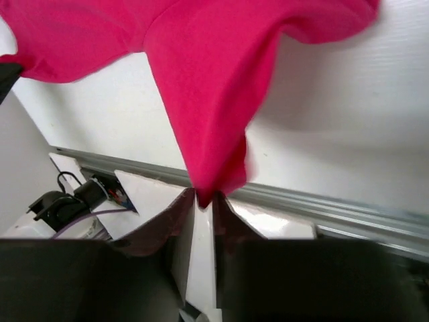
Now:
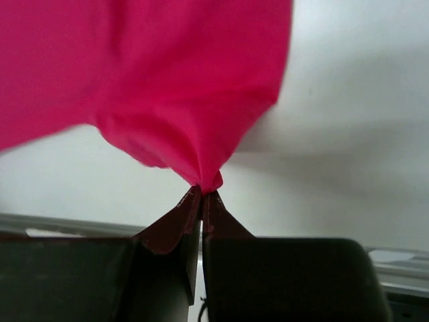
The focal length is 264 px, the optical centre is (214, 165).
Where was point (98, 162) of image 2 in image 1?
hidden
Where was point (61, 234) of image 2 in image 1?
[144, 178]
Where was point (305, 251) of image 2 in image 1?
on the gripper
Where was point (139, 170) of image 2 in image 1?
hidden
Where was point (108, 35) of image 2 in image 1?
out of view
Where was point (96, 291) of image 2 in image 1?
on the gripper
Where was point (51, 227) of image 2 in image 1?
[135, 169]
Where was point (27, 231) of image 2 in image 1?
[116, 172]
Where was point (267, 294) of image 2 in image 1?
on the gripper
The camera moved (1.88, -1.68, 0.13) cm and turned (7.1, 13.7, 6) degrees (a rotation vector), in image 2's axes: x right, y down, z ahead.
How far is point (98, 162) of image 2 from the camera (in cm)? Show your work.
In image 1: hidden, so can't triangulate
Depth ≈ 28.8 cm
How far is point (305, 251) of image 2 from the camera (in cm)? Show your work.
In image 1: it moves with the camera, so can't triangulate
Depth ≈ 3.4 cm
